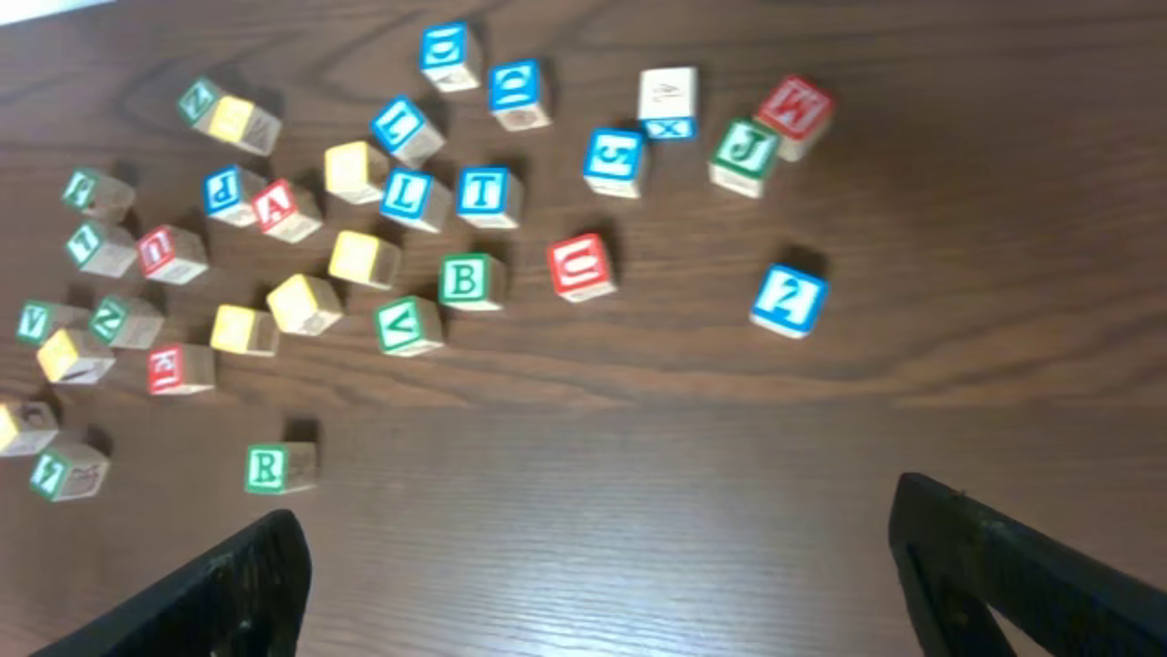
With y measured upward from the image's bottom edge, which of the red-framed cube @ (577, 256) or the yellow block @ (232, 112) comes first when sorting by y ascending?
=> the red-framed cube
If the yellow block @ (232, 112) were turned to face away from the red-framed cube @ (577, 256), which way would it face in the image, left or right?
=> left
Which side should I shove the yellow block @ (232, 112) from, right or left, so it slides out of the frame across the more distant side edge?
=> left
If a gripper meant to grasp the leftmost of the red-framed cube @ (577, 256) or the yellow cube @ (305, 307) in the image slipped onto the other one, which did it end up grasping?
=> the red-framed cube
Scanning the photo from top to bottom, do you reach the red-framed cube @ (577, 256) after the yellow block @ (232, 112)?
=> yes
